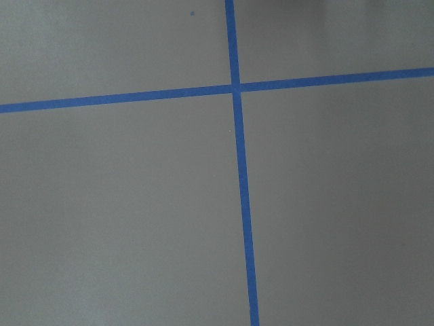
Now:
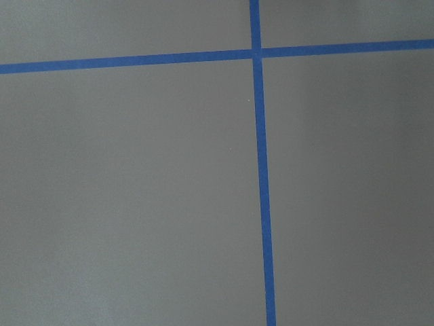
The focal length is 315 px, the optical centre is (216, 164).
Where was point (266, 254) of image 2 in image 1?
[249, 272]
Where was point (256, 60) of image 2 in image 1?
[236, 94]
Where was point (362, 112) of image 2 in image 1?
[335, 139]
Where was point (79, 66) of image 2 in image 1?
[75, 103]
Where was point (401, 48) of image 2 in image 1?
[369, 79]
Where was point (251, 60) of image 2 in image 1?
[231, 94]
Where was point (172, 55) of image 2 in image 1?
[159, 91]
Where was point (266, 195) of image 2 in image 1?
[248, 217]
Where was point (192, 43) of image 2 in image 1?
[177, 81]
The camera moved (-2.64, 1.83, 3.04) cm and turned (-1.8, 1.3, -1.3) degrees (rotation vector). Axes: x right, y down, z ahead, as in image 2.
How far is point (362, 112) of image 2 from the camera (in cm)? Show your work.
In image 1: (335, 139)
Lens distortion: small
Without the rotation = (335, 139) rotated by (1.8, -1.3, 1.3) degrees = (328, 132)
Disparity in x = 328 - 362 = -34 px
Pixels from centre = 328 - 216 = 112 px
Depth = (focal length * move right - pixels from centre * move ahead) / disparity = (315 * (-2.64) - 112 * 3.04) / (-34) = (-831.6 - 340.48) / (-34) = -1172.08 / (-34) = 34.5 cm
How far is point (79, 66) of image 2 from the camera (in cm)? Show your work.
In image 1: (75, 103)
Lens distortion: small
Without the rotation = (75, 103) rotated by (1.8, -1.3, 1.3) degrees = (67, 89)
Disparity in y = 89 - 66 = 23 px
Pixels from centre = 89 - 164 = -75 px
Depth = (focal length * move down - pixels from centre * move ahead) / disparity = (315 * 1.83 - (-75) * 3.04) / 23 = (576.45 - (-228)) / 23 = 804.45 / 23 = 35.0 cm
